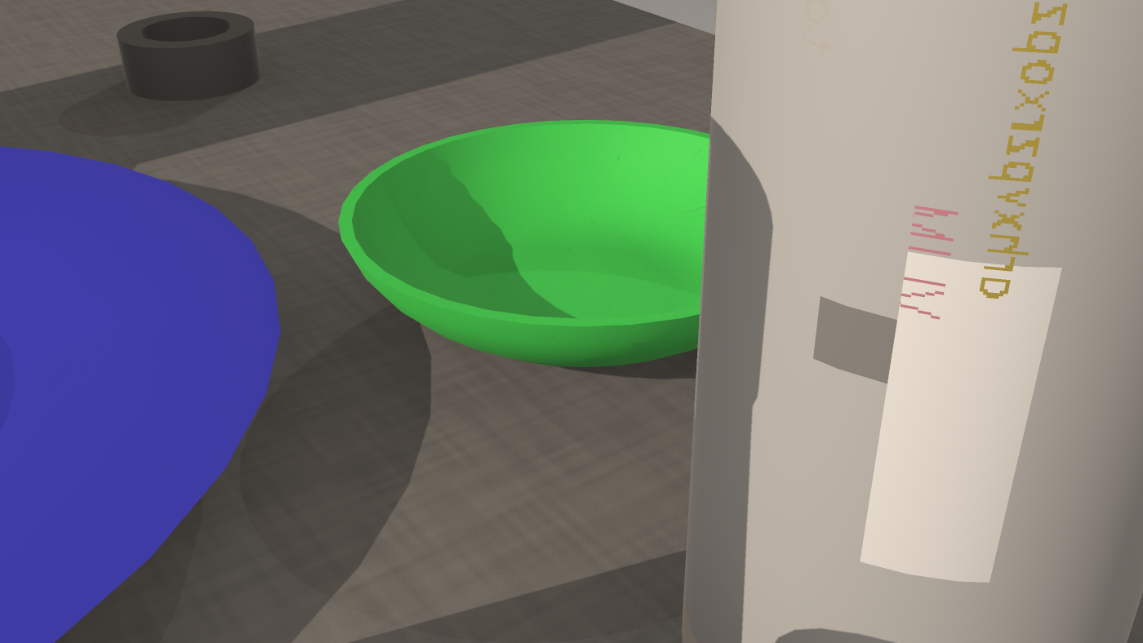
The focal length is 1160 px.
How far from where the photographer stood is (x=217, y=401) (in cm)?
21.7

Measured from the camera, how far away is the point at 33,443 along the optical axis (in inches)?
8.71

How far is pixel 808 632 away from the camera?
141 millimetres

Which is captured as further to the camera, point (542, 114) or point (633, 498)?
point (542, 114)

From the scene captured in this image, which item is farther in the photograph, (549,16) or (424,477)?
(549,16)

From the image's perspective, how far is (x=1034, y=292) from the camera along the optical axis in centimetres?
11.1

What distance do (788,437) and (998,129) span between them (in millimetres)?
43

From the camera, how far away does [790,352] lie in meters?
0.126

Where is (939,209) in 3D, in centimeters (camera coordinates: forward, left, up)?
(10.9, -3.5, 1.1)

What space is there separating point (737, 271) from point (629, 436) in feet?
0.353

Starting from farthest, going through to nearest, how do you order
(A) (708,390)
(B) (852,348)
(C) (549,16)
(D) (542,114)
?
(C) (549,16), (D) (542,114), (A) (708,390), (B) (852,348)

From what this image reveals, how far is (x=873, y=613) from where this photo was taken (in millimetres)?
134

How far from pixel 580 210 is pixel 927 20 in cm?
21.1

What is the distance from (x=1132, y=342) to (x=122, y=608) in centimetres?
15.8

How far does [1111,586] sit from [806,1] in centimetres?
7.7

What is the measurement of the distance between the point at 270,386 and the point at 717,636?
0.426 feet

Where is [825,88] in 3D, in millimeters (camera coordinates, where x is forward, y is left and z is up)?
(111, -24, 22)

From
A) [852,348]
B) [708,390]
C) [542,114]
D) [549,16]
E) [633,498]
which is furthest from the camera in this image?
[549,16]

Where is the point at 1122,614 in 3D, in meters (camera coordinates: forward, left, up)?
(0.141, -0.067, -0.036)

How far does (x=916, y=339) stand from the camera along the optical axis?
116 millimetres

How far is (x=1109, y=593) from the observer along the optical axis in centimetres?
13.5

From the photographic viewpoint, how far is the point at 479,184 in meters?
0.307

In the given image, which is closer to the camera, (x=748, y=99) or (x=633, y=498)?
(x=748, y=99)
